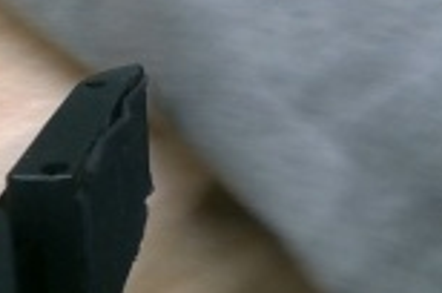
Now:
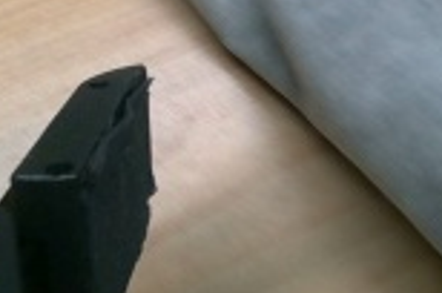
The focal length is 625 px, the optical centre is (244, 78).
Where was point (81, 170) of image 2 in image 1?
on the gripper
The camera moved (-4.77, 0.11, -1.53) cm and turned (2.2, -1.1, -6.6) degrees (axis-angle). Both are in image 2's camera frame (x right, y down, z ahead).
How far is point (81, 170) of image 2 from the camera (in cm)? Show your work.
Match in image 1: it moves with the camera, so can't triangulate
Estimated depth ~ 7.0 cm
